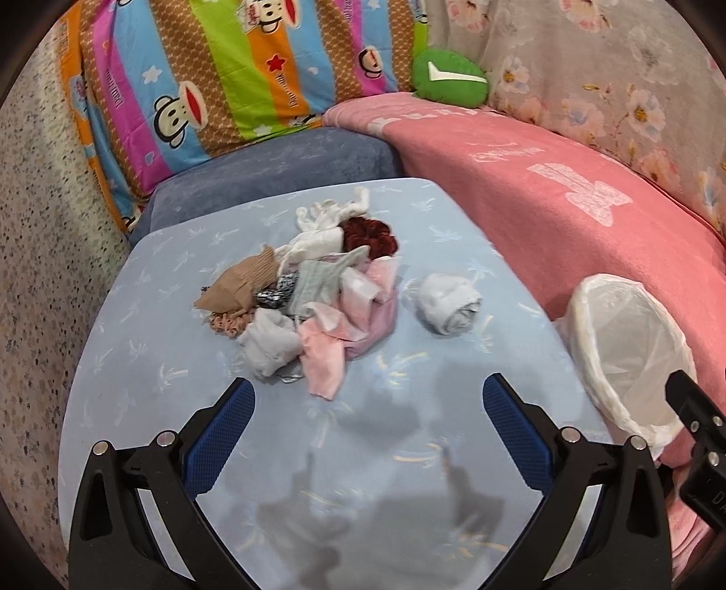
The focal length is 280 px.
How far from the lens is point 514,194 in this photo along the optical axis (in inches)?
17.42

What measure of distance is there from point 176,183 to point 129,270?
16.31 inches

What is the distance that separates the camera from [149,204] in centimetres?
66.8

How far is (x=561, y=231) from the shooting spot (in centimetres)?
38.5

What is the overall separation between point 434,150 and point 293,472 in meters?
0.661

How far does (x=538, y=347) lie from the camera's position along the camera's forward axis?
0.249m

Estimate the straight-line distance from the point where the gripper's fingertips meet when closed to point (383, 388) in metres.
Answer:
0.115

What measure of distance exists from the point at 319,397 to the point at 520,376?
18.8cm

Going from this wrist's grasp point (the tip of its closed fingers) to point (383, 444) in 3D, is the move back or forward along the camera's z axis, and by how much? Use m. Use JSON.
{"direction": "forward", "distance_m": 0.072}

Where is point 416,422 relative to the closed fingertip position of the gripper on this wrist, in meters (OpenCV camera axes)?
(0.040, 0.069, 0.083)

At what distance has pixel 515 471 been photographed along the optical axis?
17.3cm

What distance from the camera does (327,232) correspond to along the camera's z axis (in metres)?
0.333

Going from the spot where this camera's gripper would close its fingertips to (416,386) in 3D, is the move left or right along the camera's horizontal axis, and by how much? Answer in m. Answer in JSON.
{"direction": "right", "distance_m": 0.041}

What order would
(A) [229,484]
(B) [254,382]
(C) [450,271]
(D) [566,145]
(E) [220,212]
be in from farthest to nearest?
(D) [566,145] → (E) [220,212] → (C) [450,271] → (B) [254,382] → (A) [229,484]

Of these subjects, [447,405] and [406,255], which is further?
[406,255]

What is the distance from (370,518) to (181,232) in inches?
22.11

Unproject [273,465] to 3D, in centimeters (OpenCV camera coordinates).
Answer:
(-7.9, 13.8, 18.9)

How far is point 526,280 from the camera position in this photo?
1.594 ft

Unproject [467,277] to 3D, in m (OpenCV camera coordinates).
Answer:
(0.119, -0.024, 0.324)

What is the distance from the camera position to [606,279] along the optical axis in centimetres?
28.6

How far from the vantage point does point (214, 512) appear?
0.504 ft

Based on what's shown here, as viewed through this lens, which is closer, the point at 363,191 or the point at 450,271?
the point at 450,271

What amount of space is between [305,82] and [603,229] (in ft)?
3.242

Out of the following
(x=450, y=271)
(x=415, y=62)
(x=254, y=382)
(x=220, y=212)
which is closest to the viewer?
(x=254, y=382)

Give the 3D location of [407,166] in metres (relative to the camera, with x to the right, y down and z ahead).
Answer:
(0.105, -0.361, 0.705)

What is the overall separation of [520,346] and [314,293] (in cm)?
21.9
